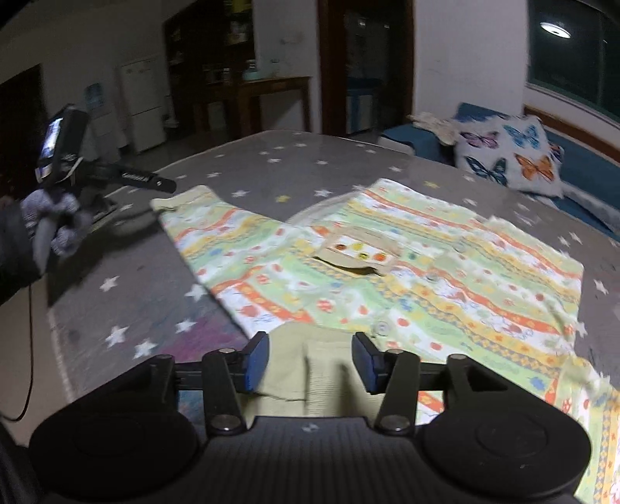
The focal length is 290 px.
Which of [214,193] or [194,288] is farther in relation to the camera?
[214,193]

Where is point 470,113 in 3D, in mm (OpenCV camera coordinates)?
(992, -968, 1396)

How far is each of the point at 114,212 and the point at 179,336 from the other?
0.357 meters

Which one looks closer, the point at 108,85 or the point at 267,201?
the point at 267,201

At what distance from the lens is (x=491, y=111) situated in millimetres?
1321

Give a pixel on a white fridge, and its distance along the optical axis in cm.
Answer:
(143, 104), 314.3 cm

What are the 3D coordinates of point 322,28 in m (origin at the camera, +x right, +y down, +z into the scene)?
(0.098, -1.998, 1.780)

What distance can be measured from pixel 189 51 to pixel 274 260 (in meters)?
4.443

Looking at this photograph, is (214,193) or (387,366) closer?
(387,366)

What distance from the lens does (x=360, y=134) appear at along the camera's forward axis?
312.3 centimetres

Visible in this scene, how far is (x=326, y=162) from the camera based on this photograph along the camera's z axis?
526 millimetres

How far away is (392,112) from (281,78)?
6.312ft

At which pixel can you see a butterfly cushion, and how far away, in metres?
(511, 154), 1.103 metres

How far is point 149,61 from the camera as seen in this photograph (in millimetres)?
2880

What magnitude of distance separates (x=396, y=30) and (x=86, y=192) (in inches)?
162.45

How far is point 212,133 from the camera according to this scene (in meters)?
3.659

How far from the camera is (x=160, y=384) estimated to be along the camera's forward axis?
6.8cm

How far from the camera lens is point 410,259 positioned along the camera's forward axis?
0.955ft

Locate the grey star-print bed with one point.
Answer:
(154,294)

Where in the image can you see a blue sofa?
[581, 163]

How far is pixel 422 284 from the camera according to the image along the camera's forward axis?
0.850 feet
